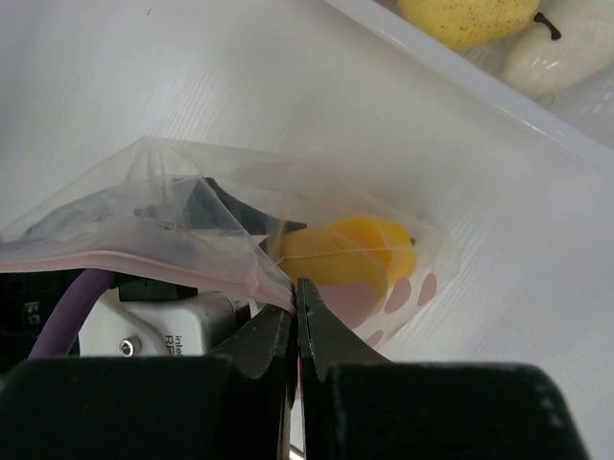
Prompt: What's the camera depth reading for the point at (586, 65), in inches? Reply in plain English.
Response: Around 9.7 inches.

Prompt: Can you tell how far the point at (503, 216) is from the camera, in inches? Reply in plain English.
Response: 12.4 inches, roughly.

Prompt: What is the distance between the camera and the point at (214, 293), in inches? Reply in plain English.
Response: The point at (214, 293) sits about 4.7 inches away.

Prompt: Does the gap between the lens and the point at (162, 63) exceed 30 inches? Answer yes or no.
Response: No

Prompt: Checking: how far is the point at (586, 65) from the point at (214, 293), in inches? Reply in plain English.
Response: About 11.0 inches apart.

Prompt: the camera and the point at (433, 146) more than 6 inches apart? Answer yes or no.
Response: Yes

